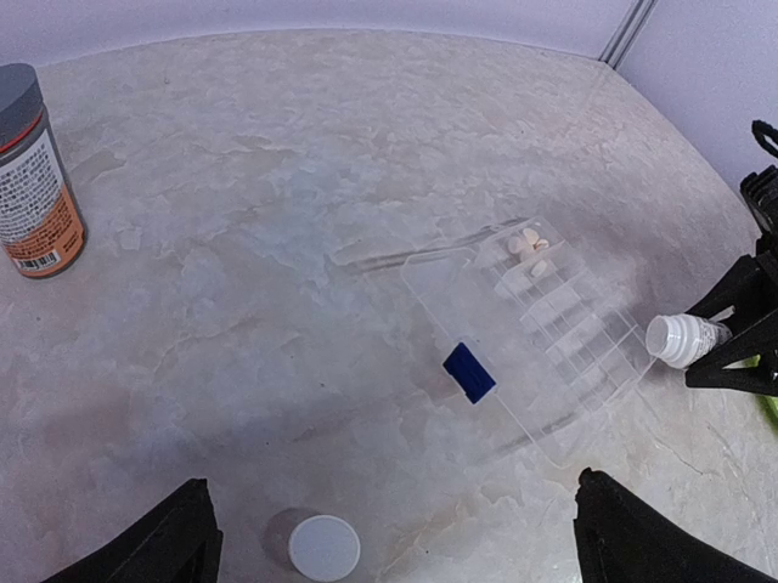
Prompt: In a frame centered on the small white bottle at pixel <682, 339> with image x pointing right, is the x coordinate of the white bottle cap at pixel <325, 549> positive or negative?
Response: negative

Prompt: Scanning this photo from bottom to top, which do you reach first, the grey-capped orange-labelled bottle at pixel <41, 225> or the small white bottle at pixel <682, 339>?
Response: the small white bottle

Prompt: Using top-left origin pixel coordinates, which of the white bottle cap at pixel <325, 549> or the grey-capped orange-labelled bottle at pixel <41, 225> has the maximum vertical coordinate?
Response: the white bottle cap

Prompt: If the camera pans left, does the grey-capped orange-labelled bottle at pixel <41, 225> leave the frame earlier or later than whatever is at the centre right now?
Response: later

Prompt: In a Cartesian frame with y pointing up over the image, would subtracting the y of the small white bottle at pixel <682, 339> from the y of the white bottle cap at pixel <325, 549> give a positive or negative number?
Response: negative

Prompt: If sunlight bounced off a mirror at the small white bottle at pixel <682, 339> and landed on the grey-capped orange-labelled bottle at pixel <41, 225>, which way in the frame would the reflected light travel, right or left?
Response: left

